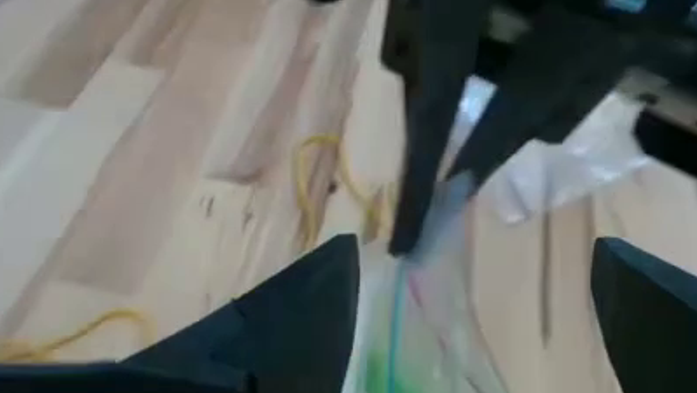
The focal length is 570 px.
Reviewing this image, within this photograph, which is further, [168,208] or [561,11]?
[168,208]

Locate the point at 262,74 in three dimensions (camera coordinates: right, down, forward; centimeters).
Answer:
(-6.0, -8.8, 41.5)

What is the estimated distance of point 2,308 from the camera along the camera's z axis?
296mm

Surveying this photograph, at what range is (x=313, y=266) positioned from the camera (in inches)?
3.43

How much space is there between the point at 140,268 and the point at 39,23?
213mm

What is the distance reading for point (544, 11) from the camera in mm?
144

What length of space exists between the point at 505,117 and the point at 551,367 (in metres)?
0.21

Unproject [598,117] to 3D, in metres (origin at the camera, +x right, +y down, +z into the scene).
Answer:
(0.202, -0.063, 0.432)

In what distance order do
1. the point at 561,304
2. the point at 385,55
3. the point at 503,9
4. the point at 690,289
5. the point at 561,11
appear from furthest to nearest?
the point at 561,304 → the point at 385,55 → the point at 503,9 → the point at 561,11 → the point at 690,289

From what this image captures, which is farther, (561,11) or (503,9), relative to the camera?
(503,9)

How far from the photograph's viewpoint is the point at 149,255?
32.0cm

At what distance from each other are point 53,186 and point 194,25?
163 millimetres

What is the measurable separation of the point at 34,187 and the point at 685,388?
34.5cm

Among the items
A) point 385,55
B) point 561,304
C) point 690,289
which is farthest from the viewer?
point 561,304

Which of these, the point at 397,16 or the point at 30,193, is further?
the point at 30,193

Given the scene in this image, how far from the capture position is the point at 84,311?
0.30 metres

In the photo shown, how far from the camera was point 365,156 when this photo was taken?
14.98 inches

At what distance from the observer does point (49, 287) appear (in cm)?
30.4

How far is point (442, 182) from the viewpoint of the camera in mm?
151

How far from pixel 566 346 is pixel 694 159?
6.44 inches

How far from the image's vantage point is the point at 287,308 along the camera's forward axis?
0.246 ft

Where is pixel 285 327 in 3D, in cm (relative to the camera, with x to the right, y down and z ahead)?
(-0.7, 1.6, 7.1)

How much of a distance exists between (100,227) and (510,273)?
0.23 m
